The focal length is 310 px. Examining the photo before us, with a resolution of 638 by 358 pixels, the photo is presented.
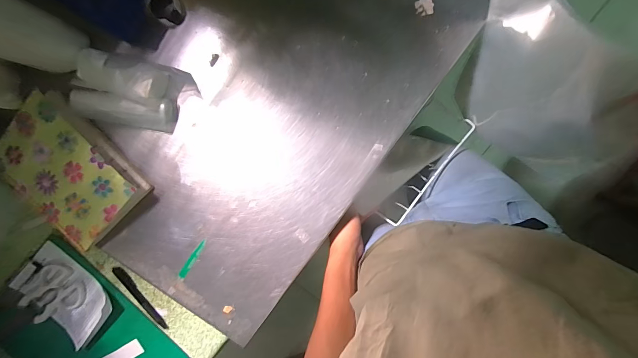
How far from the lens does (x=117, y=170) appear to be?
17.21 inches

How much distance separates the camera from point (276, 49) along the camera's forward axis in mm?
465

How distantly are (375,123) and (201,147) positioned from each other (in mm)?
263

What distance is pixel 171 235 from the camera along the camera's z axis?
481 millimetres

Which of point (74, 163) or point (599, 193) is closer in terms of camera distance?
point (74, 163)

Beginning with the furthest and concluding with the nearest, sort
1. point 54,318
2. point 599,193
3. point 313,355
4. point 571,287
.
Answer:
1. point 599,193
2. point 54,318
3. point 313,355
4. point 571,287

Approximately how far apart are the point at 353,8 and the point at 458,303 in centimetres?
40.6

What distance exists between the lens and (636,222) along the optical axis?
115.5 cm

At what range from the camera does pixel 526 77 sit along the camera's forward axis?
1.389 ft

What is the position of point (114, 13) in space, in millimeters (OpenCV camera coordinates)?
(-277, -224, 425)

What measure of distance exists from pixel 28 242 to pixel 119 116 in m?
0.304

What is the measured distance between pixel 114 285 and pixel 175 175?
228 mm

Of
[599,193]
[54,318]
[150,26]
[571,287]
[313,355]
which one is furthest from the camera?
[599,193]

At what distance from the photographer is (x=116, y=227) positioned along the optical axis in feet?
1.537

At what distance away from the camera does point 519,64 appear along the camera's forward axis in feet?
1.370

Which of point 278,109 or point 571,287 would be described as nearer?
point 571,287

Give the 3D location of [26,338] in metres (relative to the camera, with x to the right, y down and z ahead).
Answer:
(-0.502, 0.274, 0.539)

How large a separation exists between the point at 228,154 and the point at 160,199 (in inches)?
4.97

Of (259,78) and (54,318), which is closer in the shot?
(259,78)

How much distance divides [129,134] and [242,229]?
0.220 m

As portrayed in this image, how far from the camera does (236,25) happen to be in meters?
0.462

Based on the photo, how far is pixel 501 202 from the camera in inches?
18.59

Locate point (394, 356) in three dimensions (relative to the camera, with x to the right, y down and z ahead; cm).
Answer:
(6.6, 15.7, 27.8)
